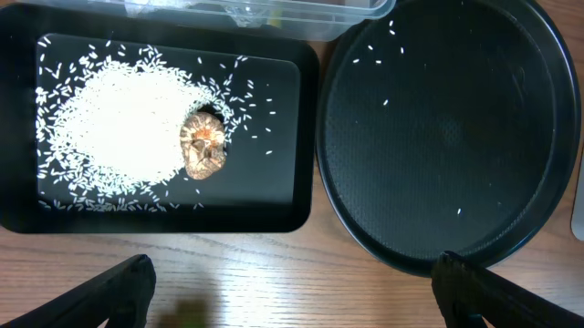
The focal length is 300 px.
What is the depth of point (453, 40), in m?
0.354
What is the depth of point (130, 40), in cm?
27.8
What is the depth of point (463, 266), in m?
0.081
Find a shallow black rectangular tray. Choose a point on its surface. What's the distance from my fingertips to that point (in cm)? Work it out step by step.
Where the fingertips would meet: at (291, 268), depth ≈ 9.5 cm
Shallow black rectangular tray: at (256, 194), depth ≈ 32.3 cm
Forward = object depth − fingertip depth = 32.3 − 9.5 = 22.8 cm
Right of the fingertips ≈ -4.0 cm
Down from the fingertips ≈ -0.1 cm
Distance = √(forward² + right² + down²) = √(22.8² + (-4.0)² + (-0.1)²) = 23.1 cm
